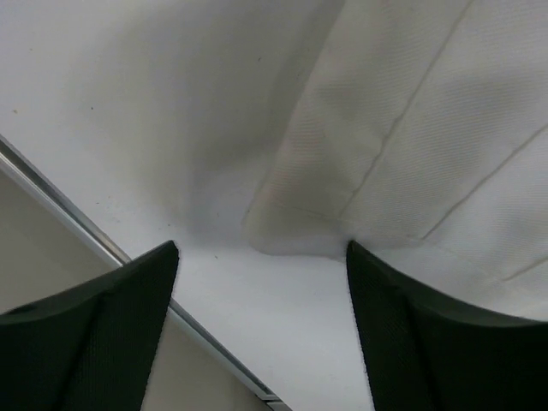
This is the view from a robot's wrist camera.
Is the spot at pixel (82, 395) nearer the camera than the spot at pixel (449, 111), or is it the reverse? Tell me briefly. The spot at pixel (82, 395) is in front.
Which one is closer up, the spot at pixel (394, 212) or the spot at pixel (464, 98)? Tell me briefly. The spot at pixel (464, 98) is the nearer one.
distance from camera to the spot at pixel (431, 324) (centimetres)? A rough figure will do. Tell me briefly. Depth: 7 centimetres.
